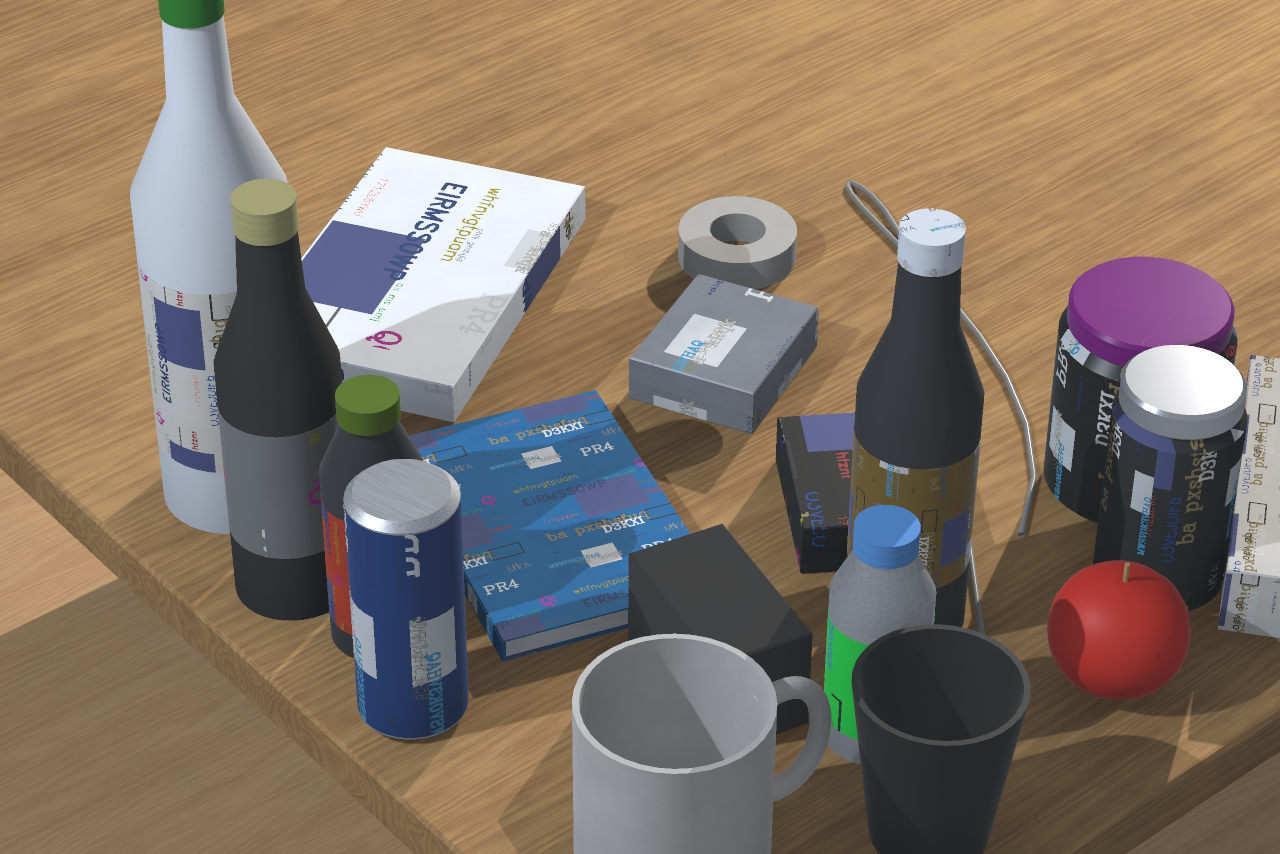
1. What's the camera's distance to the mug at pixel (681, 727)? No need to be exact. Don't use digits.
One hundred forty-three centimetres.
2. Depth reading at the book at pixel (550, 519)? No need to be exact. Don't use digits.
One hundred sixty centimetres.
3. what depth is the jar at pixel (1174, 467) at
No need to be exact. Don't use digits.
One hundred fifty centimetres.
4. For this image, determine the depth of point (445, 820). No need to be exact. Don't use digits.
One hundred forty-five centimetres.
5. the depth at point (558, 53)? No need to be exact. Don't use digits.
One hundred ninety-eight centimetres.
